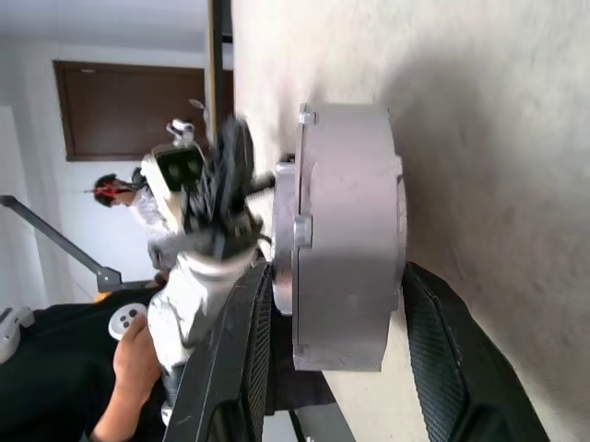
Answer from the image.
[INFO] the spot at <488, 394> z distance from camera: 6.1 centimeters
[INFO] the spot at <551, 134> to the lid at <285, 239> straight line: 6.6 centimeters
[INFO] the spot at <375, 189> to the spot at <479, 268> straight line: 4.5 centimeters
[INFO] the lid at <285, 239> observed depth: 9.2 centimeters
